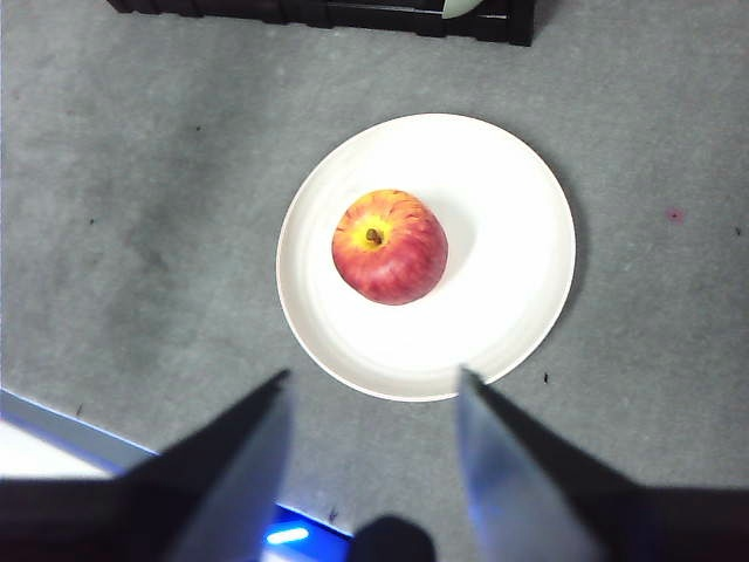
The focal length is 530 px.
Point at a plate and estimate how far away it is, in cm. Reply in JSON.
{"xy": [497, 201], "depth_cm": 37.1}
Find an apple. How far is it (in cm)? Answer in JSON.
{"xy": [389, 237], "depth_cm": 31.5}
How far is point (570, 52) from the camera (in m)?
0.391
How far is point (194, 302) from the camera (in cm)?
41.6
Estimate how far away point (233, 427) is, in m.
0.096
